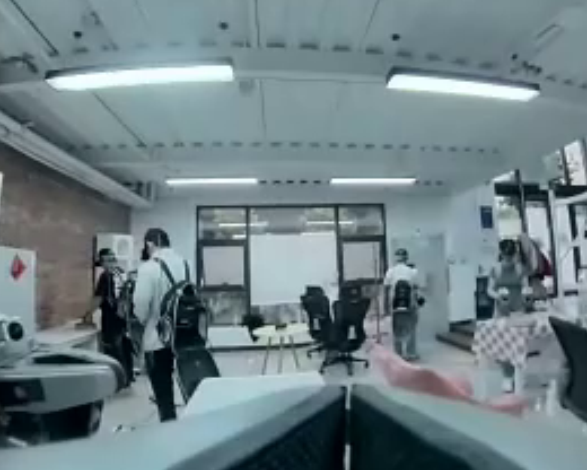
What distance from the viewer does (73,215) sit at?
152.41 inches

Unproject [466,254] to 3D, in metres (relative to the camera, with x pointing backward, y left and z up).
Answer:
(-4.499, -2.472, -0.295)

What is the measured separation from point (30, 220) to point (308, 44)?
3.096 m

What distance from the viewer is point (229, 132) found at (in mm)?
3537

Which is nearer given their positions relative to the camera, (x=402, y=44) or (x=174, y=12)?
(x=174, y=12)

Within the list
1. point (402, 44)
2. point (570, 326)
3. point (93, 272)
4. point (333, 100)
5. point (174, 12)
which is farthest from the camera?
point (93, 272)

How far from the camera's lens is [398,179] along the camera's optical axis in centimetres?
414.4

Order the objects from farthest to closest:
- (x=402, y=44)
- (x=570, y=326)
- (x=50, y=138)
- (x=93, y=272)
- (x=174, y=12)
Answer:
1. (x=93, y=272)
2. (x=50, y=138)
3. (x=402, y=44)
4. (x=174, y=12)
5. (x=570, y=326)

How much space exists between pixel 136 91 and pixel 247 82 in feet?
3.071

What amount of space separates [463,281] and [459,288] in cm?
12.1

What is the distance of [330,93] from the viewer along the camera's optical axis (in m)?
2.716

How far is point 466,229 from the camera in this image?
451.7 centimetres

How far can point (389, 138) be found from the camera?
3640mm

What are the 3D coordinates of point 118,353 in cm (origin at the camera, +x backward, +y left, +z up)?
(-337.4, 184.4, -122.8)

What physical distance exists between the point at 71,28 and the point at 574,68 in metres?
3.592

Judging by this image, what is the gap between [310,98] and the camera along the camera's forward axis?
2.800 m

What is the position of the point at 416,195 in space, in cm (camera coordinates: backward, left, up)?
(-448.5, -169.6, 54.7)

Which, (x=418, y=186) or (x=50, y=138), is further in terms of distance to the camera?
(x=418, y=186)

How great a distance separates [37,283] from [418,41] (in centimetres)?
399.1

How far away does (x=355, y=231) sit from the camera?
4.462m

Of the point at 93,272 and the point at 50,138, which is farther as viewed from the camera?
the point at 93,272

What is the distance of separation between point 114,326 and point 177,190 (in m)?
2.010

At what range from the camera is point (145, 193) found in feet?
14.713
